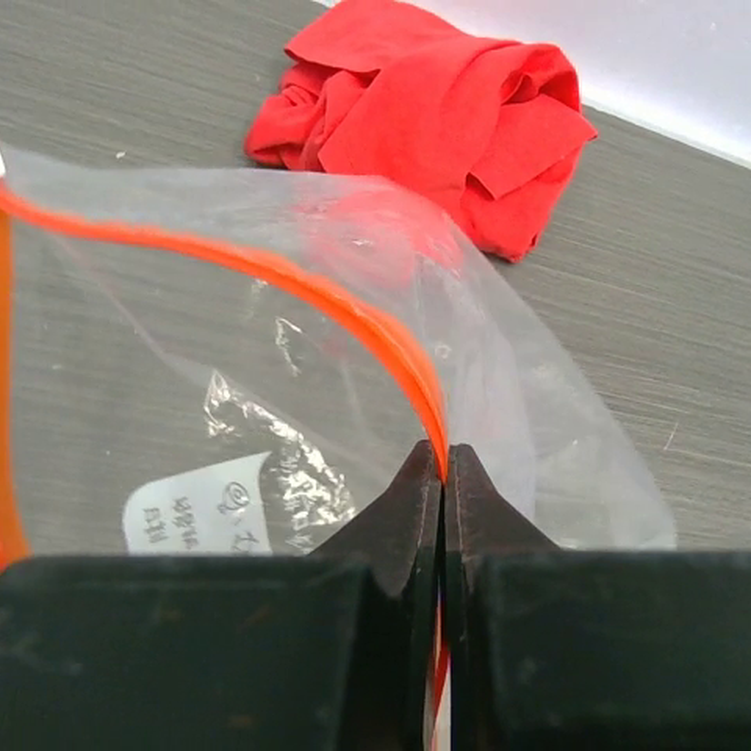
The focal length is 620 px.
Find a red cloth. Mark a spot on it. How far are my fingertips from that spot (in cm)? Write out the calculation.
Where the fingertips would meet: pixel (442, 456), depth ≈ 14.9 cm
Red cloth: pixel (471, 121), depth ≈ 36.7 cm
Ahead = object depth - fingertip depth = 36.7 - 14.9 = 21.8 cm
Right of the fingertips ≈ 1.4 cm
Down from the fingertips ≈ -17.5 cm
Distance = sqrt(ahead^2 + right^2 + down^2) = sqrt(21.8^2 + 1.4^2 + (-17.5)^2) = 28.0 cm
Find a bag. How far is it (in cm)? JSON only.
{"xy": [215, 355], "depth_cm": 34.7}
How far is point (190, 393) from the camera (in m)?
0.34
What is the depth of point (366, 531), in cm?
9.1
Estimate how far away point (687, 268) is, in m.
0.51
